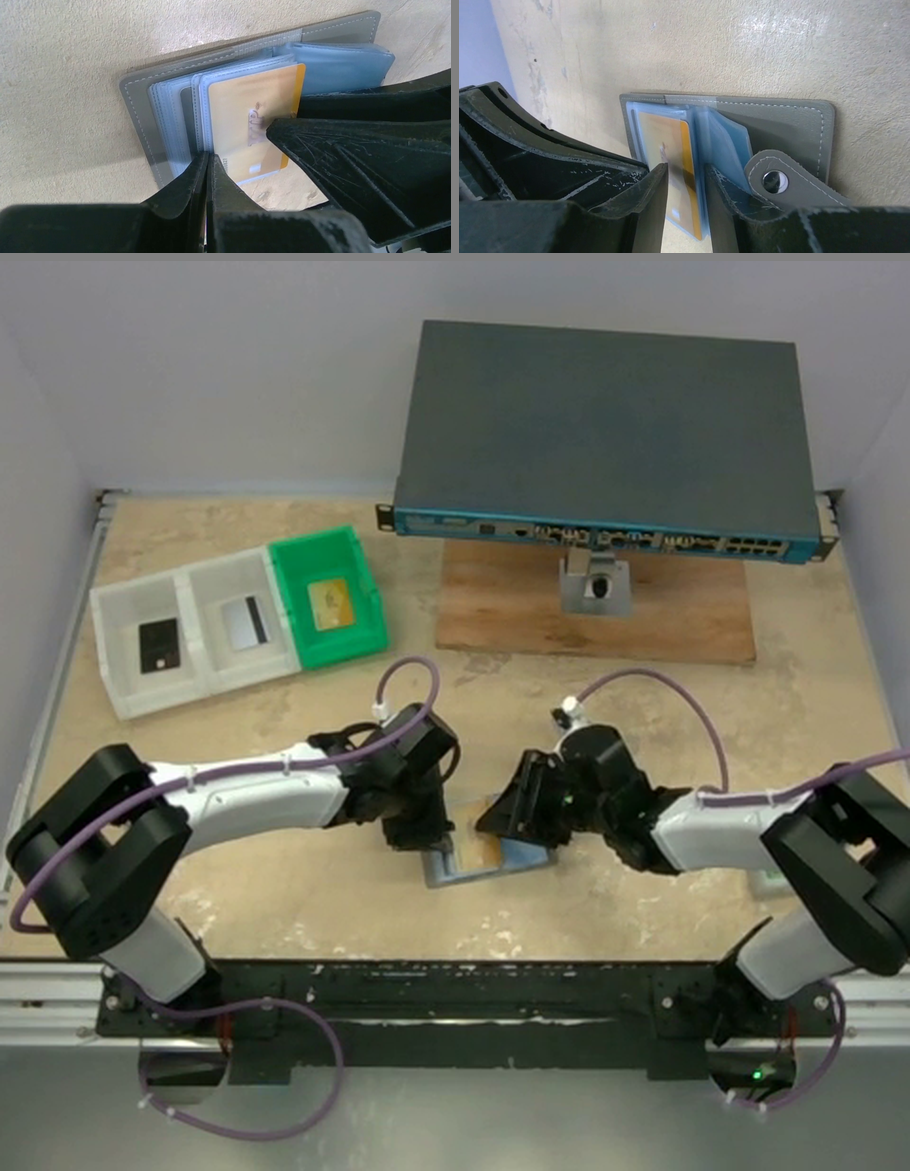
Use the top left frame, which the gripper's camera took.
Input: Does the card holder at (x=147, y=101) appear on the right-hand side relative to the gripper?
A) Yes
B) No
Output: B
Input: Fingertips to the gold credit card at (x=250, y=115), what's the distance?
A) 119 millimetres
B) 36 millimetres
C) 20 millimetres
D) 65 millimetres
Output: B
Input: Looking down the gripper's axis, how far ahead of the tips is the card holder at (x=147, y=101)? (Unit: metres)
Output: 0.010 metres
